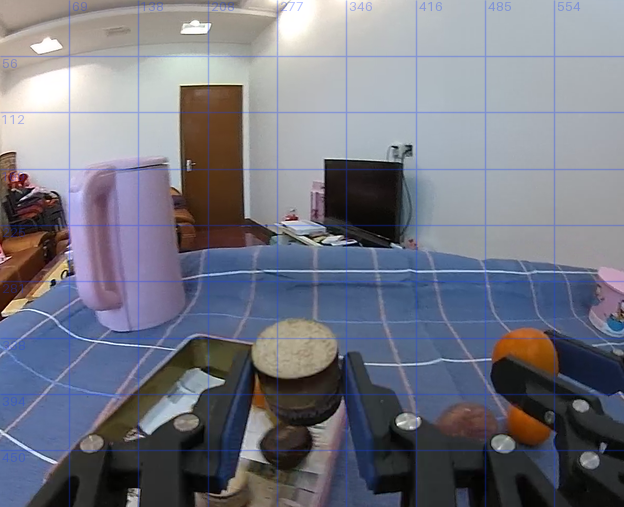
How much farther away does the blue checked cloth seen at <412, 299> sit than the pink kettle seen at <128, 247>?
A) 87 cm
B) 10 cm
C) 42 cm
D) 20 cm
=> B)
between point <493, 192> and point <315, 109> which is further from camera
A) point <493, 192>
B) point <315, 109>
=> B)
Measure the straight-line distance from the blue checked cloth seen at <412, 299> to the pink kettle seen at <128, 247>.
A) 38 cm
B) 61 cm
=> A)
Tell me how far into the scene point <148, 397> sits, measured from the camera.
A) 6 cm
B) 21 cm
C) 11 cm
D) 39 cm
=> B)
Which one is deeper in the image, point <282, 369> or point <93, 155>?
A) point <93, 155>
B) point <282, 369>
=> A)
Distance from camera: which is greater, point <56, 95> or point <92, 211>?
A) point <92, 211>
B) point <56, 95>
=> B)
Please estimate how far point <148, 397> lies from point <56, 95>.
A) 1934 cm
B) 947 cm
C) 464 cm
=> C)
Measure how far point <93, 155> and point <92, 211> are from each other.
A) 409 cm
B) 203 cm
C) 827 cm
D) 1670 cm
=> A)
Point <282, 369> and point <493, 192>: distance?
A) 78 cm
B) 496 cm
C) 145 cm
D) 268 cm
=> C)
